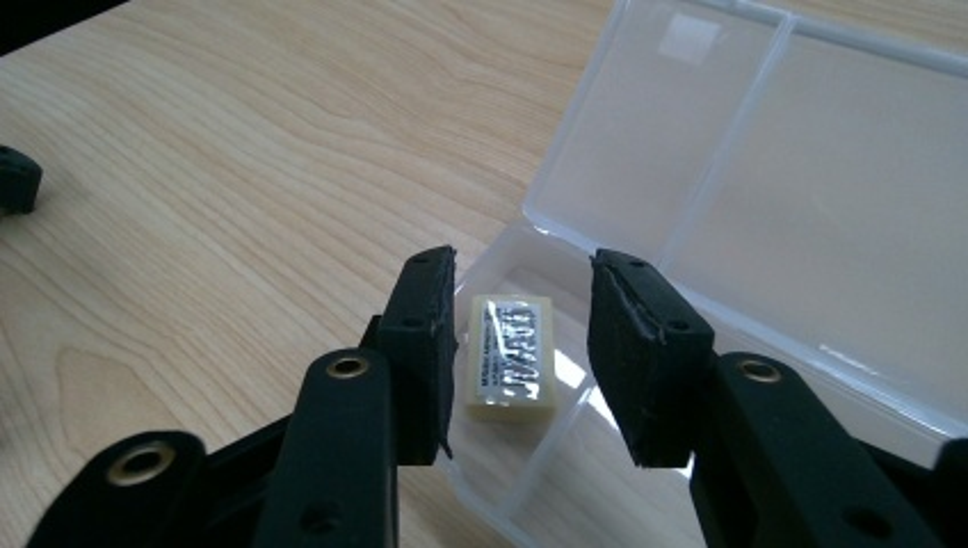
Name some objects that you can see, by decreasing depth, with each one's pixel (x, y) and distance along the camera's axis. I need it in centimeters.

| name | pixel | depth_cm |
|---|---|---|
| small beige eraser | [510, 375] | 12.5 |
| clear plastic box | [800, 181] | 11.9 |
| black plastic part | [649, 350] | 8.8 |
| black plastic part | [775, 466] | 6.3 |
| black plastic part | [147, 489] | 6.2 |
| black plastic part | [334, 476] | 6.1 |

